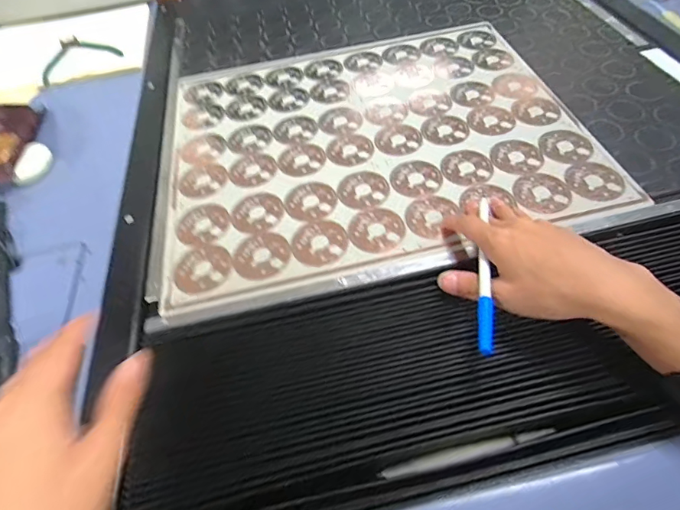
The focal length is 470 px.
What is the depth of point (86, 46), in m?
0.776
